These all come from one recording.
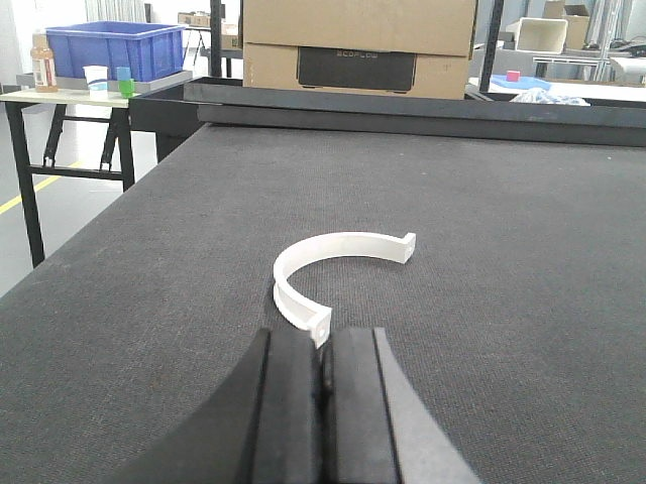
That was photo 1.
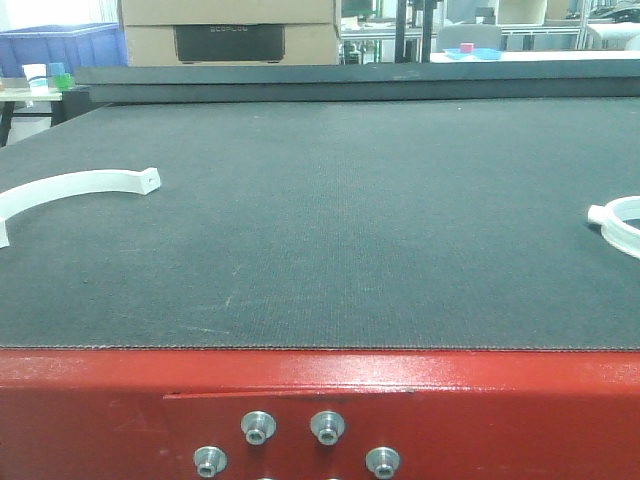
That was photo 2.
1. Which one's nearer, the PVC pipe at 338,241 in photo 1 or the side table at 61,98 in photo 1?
PVC pipe
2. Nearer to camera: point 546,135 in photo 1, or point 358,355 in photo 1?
point 358,355 in photo 1
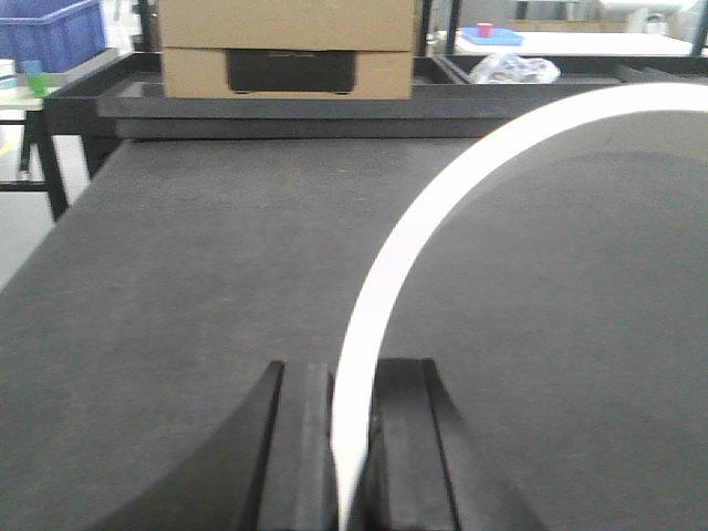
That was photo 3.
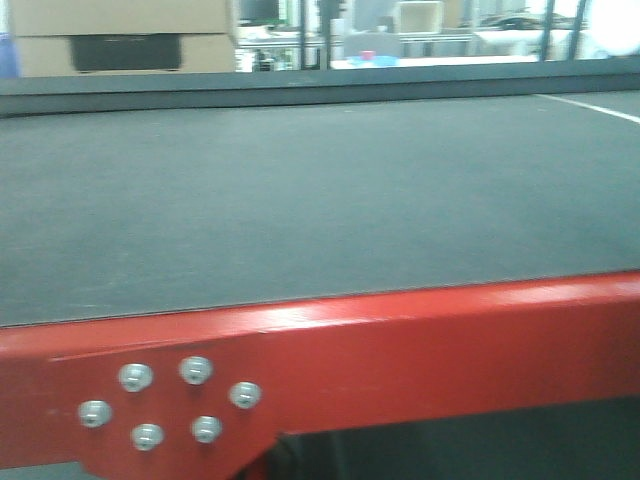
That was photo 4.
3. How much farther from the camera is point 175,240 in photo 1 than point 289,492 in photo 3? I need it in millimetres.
456
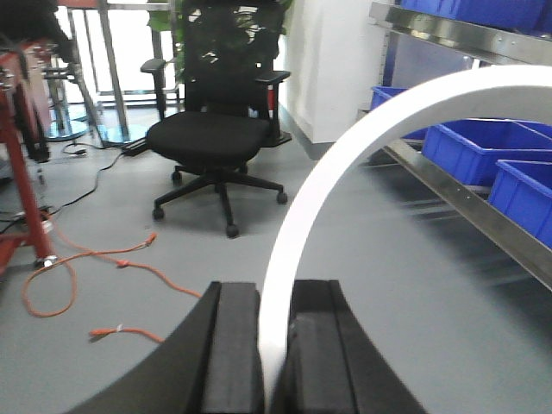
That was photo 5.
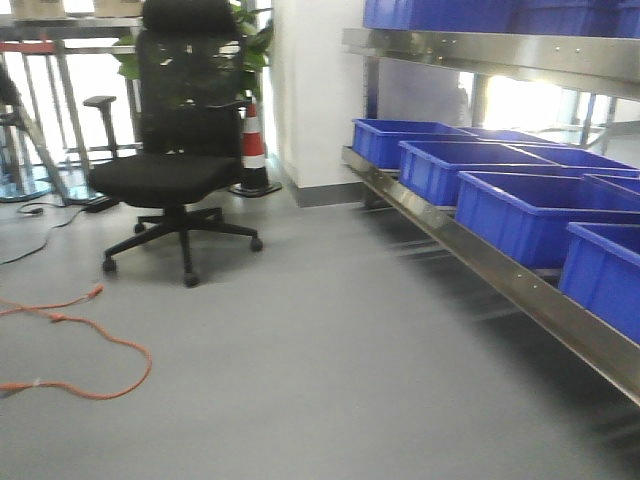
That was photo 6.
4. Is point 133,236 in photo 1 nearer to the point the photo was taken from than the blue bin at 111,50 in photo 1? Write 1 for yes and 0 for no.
1
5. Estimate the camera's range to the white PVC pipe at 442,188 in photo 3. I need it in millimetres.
120
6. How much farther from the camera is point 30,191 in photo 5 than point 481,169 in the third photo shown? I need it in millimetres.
1428
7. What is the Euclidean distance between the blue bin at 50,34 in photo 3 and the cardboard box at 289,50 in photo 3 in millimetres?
873
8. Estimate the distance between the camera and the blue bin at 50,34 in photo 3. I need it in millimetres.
1504
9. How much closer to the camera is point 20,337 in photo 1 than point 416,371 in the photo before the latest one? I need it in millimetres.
955
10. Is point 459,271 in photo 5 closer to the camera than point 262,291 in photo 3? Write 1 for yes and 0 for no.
0
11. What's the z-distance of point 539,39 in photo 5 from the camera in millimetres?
1247
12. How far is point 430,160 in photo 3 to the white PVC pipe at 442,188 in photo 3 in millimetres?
874
